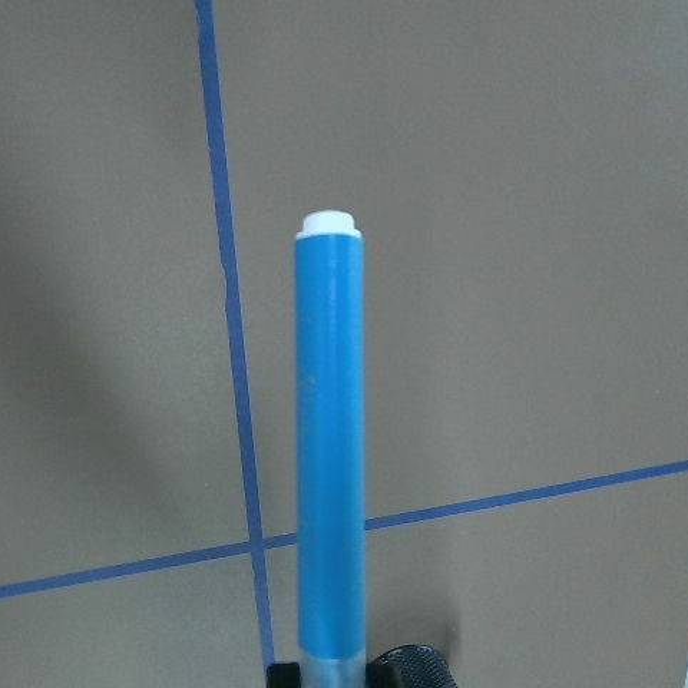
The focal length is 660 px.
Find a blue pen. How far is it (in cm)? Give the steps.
Location: (328, 242)
Edge pixels: (298, 449), (363, 449)
Size in pixels = 363 − 298 = 65 px
True size ≈ 1.5 cm
Depth = focal length × true size / size in pixels = 660 × 1.5 / 65 = 15.2 cm
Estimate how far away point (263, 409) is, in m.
0.467
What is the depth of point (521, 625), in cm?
58.4
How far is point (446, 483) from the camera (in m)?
0.518
